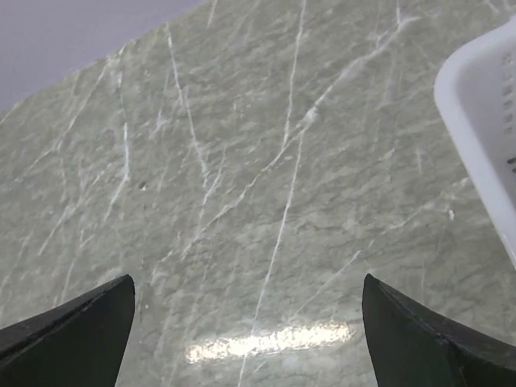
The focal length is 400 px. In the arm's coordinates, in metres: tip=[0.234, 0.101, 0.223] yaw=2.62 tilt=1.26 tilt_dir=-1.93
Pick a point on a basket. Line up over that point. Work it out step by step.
Basket: at (504, 93)
Going straight down, the gripper lands at: (371, 342)
Offset right in the picture ≈ 0.123 m
Offset up in the picture ≈ 0.161 m
Picture right, in the arm's axes = (cos(yaw), sin(yaw)) = (cos(2.62), sin(2.62)) = (-0.867, 0.498)
Picture up, in the arm's axes = (-sin(yaw), cos(yaw)) = (-0.498, -0.867)
Move = offset right * picture right + offset up * picture up = 0.123 * (-0.867, 0.498) + 0.161 * (-0.498, -0.867) = (-0.187, -0.078) m
New position = tip + move = (0.234, 0.101) + (-0.187, -0.078) = (0.047, 0.023) m
Distance to move = sqrt((-0.187)^2 + (-0.078)^2) = 0.203 m
Lined up before the move (within 0.02 m)? 0.203 >= 0.02, so no
